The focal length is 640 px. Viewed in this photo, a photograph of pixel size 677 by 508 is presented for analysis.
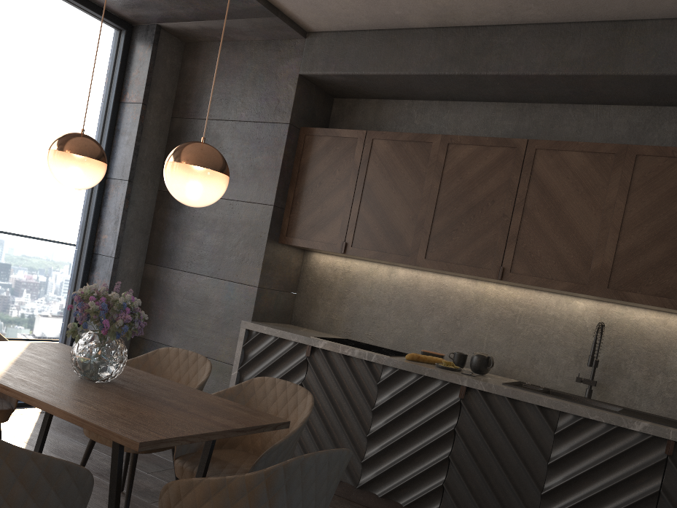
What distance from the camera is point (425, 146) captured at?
14.1 ft

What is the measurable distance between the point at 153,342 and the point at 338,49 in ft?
8.65

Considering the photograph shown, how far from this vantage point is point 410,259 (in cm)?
423

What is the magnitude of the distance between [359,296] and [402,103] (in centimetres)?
144

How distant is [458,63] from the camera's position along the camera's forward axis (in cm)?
411

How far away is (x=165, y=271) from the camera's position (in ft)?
17.0

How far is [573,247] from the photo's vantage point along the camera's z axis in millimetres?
3724

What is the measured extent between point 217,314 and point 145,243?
960 millimetres

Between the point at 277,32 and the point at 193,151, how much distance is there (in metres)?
2.69

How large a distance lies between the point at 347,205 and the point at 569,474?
7.44ft

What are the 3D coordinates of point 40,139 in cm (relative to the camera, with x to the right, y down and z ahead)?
(-212, -81, 471)

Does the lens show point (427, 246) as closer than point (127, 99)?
Yes

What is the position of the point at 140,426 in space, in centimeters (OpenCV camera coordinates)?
(-63, 55, 202)

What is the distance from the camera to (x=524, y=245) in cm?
387

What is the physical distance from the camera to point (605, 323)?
3889mm

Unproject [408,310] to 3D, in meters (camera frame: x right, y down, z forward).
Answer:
(0.50, 0.41, 4.57)

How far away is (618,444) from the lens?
10.6 ft

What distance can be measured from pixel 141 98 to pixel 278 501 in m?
4.01

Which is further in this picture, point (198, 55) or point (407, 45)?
point (198, 55)

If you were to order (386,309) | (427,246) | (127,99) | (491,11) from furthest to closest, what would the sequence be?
(127,99)
(386,309)
(427,246)
(491,11)

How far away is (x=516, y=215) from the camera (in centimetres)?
392

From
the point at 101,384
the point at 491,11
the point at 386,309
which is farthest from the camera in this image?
the point at 386,309
